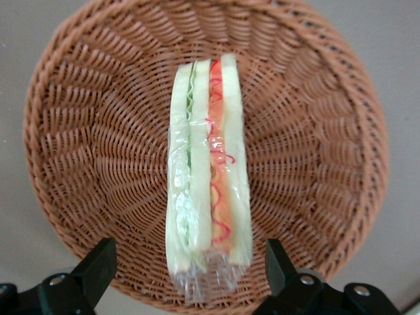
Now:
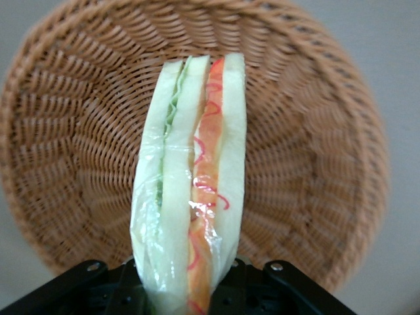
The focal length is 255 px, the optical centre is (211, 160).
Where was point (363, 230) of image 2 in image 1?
[363, 211]
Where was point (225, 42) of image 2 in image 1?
[237, 37]
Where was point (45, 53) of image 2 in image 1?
[72, 47]
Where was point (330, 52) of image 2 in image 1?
[334, 45]
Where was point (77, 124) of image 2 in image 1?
[97, 114]
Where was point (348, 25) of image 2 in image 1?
[351, 21]
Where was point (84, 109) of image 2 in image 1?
[103, 100]
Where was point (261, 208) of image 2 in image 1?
[268, 194]
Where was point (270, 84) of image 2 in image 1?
[277, 76]
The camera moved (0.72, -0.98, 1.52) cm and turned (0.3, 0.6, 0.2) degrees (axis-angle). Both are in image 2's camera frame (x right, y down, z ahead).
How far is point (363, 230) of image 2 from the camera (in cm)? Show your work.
Match in image 1: (363, 211)
Lens distortion: small
Without the rotation = (363, 211) rotated by (-0.3, -0.6, -0.2) degrees = (360, 212)
Parallax in y = 212 − 230 = -18 px
Pixels from centre = 212 − 160 = 52 px
Depth = (focal length × move down − pixels from centre × move ahead) / parallax = (255 × (-0.98) − 52 × 1.52) / (-18) = (-249.9 − 79.04) / (-18) = -328.94 / (-18) = 18.3 cm
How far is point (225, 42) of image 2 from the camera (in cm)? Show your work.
Match in image 1: (237, 37)
Lens distortion: small
Without the rotation = (237, 37) rotated by (-0.3, -0.6, -0.2) degrees = (234, 39)
Parallax in x = 234 − 225 = 9 px, too small to triangulate
Estimated depth ≈ 18.0 cm
